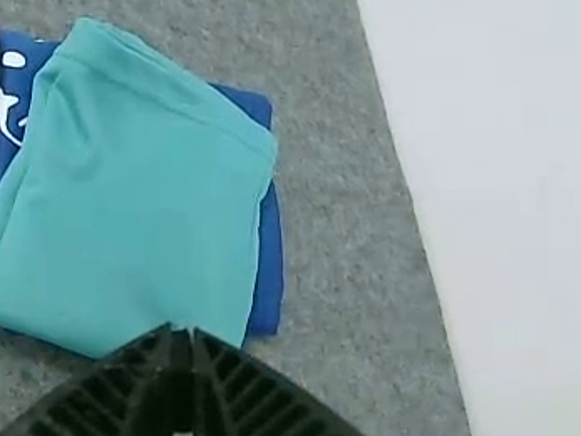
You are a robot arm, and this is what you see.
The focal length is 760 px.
Measured across, the folded teal shirt at (x=128, y=197) comes to 5.4 in.
A straight line from the folded blue shirt at (x=265, y=249) to the folded teal shirt at (x=128, y=197) would be 4.4 in long.
